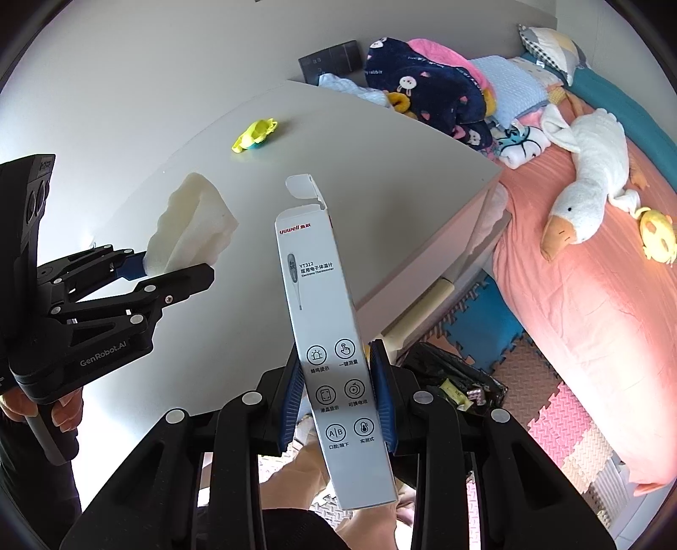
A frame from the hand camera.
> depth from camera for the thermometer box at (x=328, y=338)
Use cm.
Looks like 10.4 centimeters.
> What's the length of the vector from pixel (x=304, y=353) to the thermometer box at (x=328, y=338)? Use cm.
Looks like 1.1 centimeters.
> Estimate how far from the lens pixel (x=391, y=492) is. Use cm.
Looks like 8.3 centimeters.
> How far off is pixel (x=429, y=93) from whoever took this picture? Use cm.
38.3 centimeters or so.
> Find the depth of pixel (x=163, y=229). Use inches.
5.4 inches from the camera.
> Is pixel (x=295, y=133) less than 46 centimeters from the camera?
Yes.
